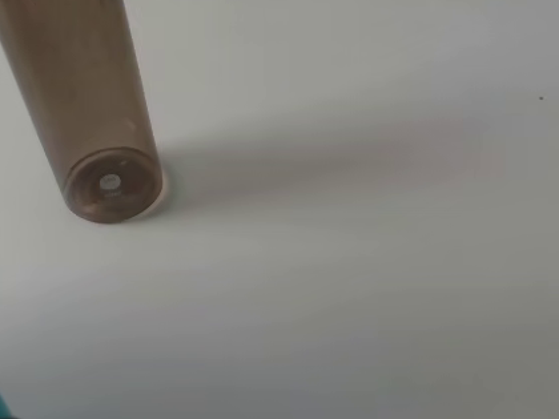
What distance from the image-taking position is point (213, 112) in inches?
22.12

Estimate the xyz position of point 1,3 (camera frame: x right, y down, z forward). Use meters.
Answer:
(-0.120, -0.089, 0.361)

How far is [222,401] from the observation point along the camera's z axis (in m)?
0.409

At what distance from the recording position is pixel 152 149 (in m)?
0.478

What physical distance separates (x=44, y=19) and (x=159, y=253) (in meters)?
0.156

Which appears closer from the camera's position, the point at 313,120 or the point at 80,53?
the point at 80,53

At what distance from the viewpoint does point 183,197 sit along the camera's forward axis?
1.663 ft

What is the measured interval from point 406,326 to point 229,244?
0.116m

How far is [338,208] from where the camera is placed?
50.1cm

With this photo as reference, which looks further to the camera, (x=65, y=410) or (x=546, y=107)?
(x=546, y=107)

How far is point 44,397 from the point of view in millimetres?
412

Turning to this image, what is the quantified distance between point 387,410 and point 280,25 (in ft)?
1.096

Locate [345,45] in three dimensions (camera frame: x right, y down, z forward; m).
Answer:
(0.049, -0.122, 0.613)

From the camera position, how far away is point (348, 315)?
1.458ft

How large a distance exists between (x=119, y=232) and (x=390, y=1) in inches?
11.93

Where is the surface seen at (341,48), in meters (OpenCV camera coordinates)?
(0.046, -0.120, 0.611)

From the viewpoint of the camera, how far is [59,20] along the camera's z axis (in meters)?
0.375

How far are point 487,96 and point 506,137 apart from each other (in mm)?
43

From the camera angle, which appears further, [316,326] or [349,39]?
[349,39]

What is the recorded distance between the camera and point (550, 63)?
59.7 cm

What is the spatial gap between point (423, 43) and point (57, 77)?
31.1 cm
